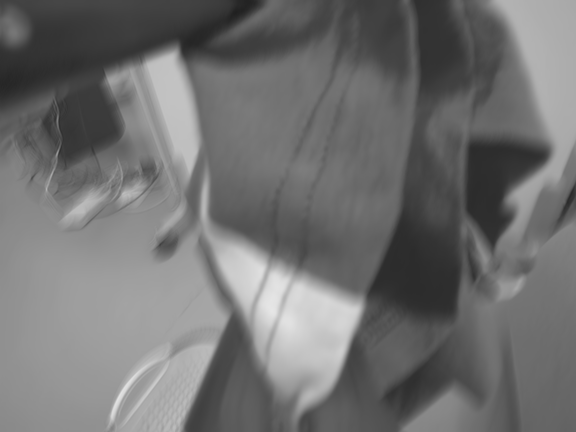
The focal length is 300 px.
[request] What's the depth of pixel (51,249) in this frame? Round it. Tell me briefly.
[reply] Pixel (51,249) sits 1.0 m from the camera.
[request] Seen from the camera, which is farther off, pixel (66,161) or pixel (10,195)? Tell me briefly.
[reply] Looking at pixel (66,161) and pixel (10,195), the one further back is pixel (66,161).
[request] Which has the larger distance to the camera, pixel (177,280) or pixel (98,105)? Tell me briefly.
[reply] Ranking pixel (177,280) and pixel (98,105) by depth, the farther comes out as pixel (98,105).
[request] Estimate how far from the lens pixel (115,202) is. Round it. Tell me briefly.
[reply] The depth of pixel (115,202) is 1.2 m.
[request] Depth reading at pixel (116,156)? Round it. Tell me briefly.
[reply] The z-distance from the camera to pixel (116,156) is 1.7 m.
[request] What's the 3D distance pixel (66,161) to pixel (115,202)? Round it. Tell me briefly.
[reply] As the crow flies, pixel (66,161) to pixel (115,202) is 0.8 m.
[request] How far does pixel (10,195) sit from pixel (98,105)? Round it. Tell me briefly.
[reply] The direct distance between pixel (98,105) and pixel (10,195) works out to 0.8 m.
